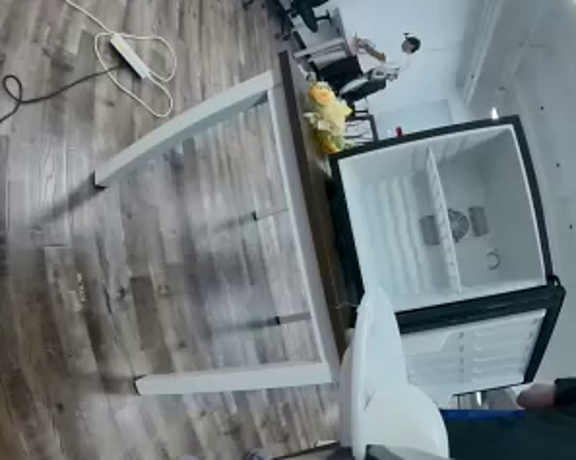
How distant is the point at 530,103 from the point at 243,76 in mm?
4630

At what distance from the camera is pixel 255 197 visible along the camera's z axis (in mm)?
2155

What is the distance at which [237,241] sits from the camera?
1.810 meters

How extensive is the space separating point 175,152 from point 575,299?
17.092ft

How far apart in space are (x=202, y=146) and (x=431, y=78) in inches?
184.45

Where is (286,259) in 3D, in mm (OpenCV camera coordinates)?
(-19, 227, 2354)

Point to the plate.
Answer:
(383, 396)

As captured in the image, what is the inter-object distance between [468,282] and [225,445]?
4.195 feet

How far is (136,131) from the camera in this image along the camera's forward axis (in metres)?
1.287

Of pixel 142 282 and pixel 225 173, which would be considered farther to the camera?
pixel 225 173

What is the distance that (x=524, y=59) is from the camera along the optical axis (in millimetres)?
3864

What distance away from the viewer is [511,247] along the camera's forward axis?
64.4 cm

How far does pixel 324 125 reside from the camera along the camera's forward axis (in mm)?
763

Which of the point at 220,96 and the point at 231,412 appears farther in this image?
the point at 231,412

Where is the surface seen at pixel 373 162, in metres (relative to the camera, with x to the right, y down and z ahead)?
(0.211, -0.180, 0.745)

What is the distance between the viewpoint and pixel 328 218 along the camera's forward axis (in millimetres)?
704

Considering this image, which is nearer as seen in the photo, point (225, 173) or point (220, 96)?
point (220, 96)

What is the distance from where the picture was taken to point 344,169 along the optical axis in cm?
72.7
